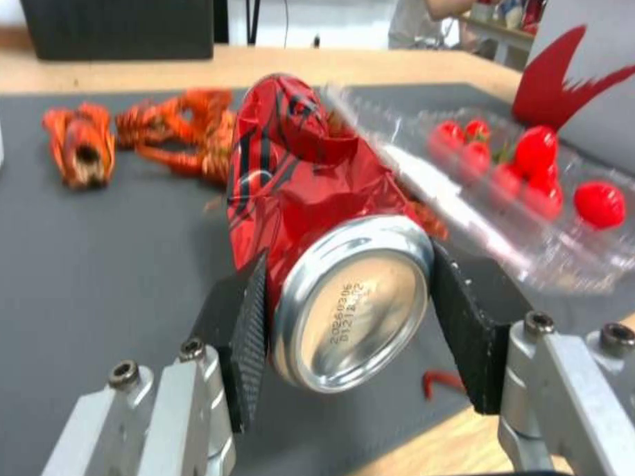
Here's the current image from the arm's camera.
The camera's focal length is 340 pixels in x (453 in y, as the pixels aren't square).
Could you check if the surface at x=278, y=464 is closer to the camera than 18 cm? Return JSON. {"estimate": true}
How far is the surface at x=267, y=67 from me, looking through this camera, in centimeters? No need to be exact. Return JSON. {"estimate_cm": 51}
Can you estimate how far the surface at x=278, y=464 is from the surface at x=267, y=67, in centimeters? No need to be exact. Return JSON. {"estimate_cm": 47}
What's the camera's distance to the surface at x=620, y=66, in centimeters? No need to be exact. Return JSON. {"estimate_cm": 36}
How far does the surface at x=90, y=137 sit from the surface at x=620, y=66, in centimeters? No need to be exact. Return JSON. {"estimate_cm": 50}
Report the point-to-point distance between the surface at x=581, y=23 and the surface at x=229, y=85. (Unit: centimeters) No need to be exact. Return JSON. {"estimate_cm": 42}
